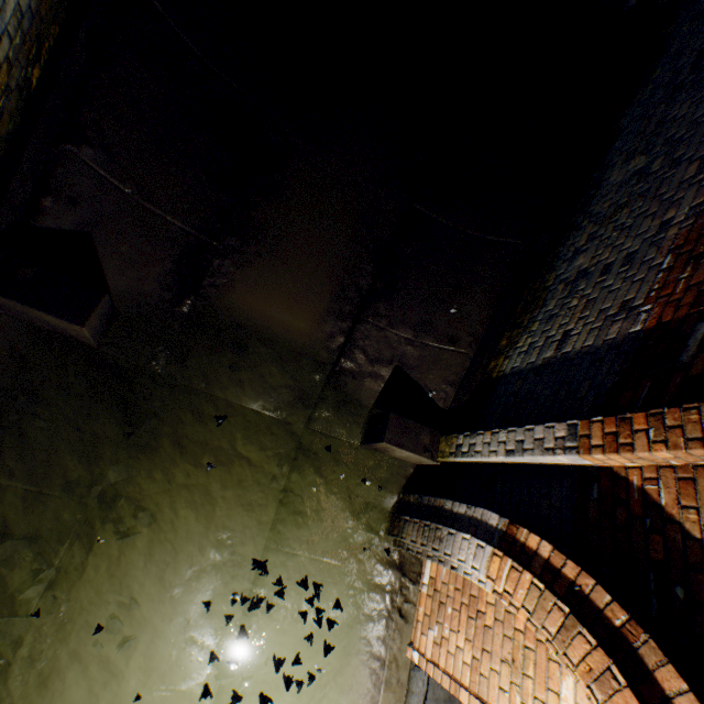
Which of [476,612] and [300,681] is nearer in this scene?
[300,681]

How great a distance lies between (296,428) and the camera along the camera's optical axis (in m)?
4.12

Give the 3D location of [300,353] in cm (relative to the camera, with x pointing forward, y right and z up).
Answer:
(402, -58, -2)

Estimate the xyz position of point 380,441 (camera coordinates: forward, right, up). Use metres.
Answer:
(3.64, 0.29, -0.93)

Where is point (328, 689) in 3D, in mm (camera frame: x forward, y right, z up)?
(3297, -222, -3158)

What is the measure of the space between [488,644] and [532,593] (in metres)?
1.05

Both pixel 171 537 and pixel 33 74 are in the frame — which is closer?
pixel 33 74

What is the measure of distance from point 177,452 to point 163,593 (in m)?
1.23

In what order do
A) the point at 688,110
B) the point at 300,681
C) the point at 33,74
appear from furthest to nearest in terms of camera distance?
1. the point at 688,110
2. the point at 33,74
3. the point at 300,681

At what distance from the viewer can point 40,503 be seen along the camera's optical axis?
290 cm

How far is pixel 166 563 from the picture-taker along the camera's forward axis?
3.26 m

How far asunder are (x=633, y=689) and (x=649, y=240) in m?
2.98

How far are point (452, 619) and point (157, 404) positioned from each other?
138 inches

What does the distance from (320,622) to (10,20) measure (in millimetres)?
3729

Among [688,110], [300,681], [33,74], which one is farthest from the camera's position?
[688,110]

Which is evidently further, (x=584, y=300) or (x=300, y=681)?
(x=584, y=300)

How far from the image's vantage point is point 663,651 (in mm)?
1647

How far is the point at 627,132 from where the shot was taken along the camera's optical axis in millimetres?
3561

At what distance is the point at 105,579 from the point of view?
3.05 m

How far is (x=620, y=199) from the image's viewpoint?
10.8 feet

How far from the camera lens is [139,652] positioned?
3016 millimetres

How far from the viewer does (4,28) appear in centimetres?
216

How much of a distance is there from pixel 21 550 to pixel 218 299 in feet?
8.48
